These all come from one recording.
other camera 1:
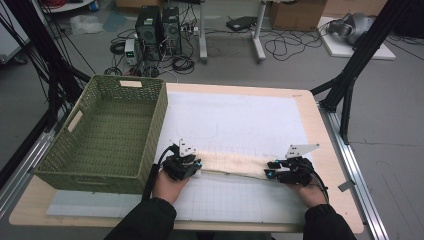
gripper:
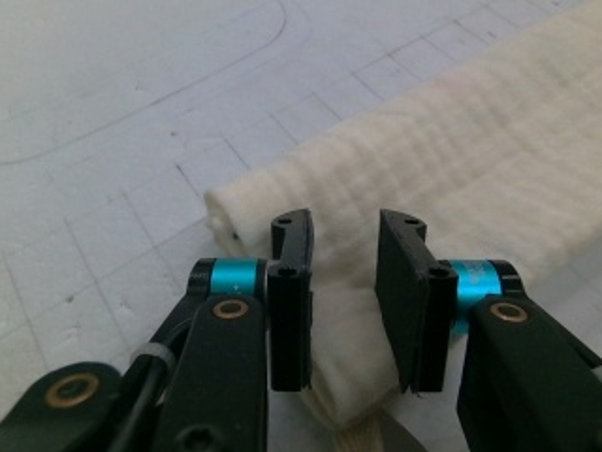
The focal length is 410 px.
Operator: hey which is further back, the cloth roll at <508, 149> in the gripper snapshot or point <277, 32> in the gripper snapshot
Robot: It's point <277, 32> in the gripper snapshot.
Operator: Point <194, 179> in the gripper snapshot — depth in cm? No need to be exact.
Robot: Depth: 14 cm.
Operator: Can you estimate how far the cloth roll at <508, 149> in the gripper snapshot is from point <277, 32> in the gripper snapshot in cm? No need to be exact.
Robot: Roughly 11 cm.
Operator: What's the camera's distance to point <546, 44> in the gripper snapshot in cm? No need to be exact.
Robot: Depth: 16 cm.
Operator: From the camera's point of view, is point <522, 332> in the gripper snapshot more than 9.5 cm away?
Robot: nope
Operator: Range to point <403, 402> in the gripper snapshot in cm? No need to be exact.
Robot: It's about 9 cm away.
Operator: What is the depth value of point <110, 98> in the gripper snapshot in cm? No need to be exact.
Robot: 16 cm.
